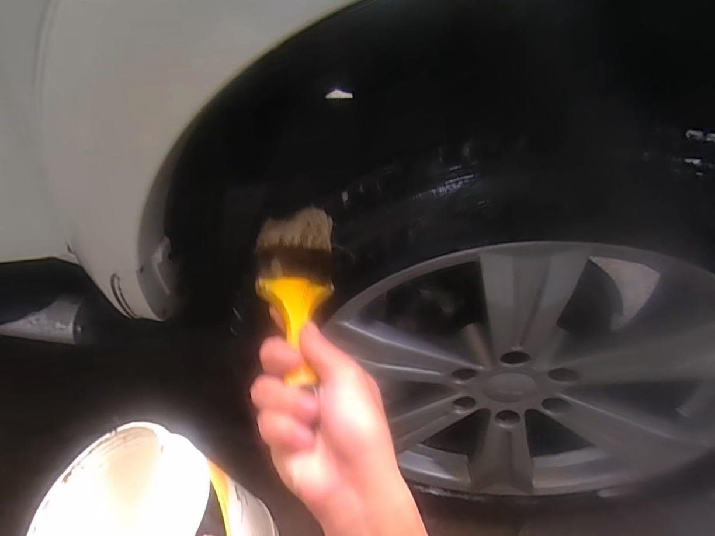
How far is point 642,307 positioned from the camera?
0.534 metres

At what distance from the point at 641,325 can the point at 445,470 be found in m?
0.400

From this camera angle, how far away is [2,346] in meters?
0.993

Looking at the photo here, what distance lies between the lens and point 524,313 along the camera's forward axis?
0.465 meters

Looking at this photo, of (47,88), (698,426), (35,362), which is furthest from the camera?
(35,362)

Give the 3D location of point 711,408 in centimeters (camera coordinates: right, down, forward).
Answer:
(43.7, 17.4, 54.6)

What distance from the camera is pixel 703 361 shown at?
51.0 centimetres

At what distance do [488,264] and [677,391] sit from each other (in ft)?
1.156

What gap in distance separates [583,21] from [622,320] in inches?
14.76

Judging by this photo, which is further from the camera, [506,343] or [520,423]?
[520,423]

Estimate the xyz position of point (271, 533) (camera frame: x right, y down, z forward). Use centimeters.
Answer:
(-6.1, 19.0, 31.5)

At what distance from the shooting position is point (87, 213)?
459 millimetres

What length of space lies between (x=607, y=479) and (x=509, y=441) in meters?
0.179

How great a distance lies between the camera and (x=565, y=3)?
54.3cm

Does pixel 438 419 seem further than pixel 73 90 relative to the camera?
Yes

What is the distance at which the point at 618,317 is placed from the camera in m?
0.573

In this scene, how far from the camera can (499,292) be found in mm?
444

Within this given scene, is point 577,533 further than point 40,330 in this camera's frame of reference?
Yes

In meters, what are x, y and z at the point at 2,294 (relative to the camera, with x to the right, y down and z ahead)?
(-0.515, 0.039, 0.641)

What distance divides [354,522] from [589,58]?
0.588m

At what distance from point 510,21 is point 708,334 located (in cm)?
45.8

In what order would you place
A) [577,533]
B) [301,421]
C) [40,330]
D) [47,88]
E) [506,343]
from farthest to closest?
1. [577,533]
2. [40,330]
3. [506,343]
4. [47,88]
5. [301,421]

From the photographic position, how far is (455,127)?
71.3 cm
